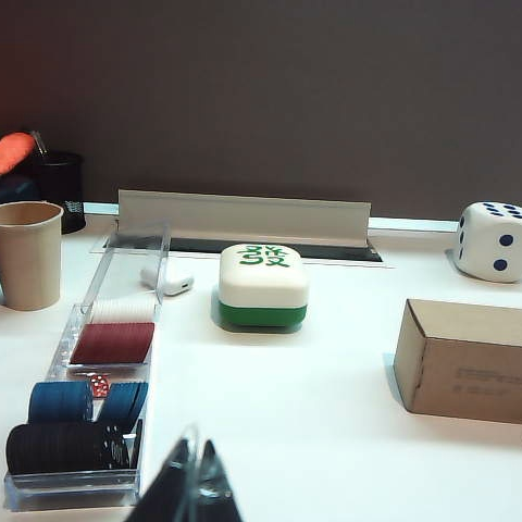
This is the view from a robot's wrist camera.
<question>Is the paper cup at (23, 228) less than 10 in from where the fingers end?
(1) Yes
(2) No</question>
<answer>2</answer>
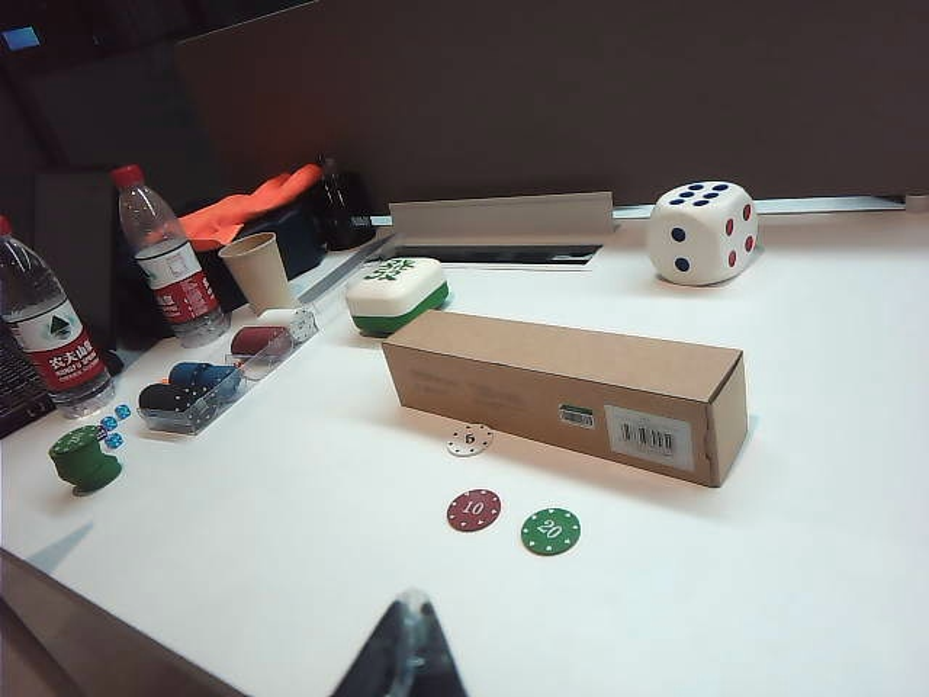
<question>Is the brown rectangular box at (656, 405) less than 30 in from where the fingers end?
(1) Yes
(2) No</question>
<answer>1</answer>
